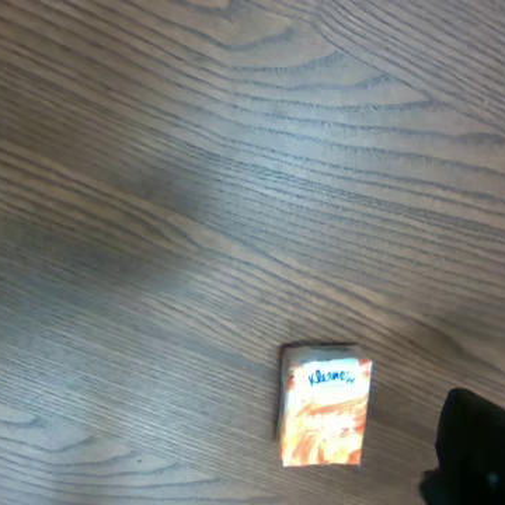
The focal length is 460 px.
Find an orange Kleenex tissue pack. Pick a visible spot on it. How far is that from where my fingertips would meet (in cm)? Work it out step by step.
Where the fingertips would meet: at (184, 415), depth ≈ 9.5 cm
Orange Kleenex tissue pack: at (324, 379), depth ≈ 27.8 cm
Forward = object depth - fingertip depth = 27.8 - 9.5 = 18.3 cm
Right of the fingertips ≈ 8.4 cm
Down from the fingertips ≈ 4.3 cm
Straight-line distance = √(forward² + right² + down²) = √(18.3² + 8.4² + 4.3²) = 20.6 cm
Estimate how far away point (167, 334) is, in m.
0.29
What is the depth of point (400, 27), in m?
0.25
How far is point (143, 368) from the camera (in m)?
0.30
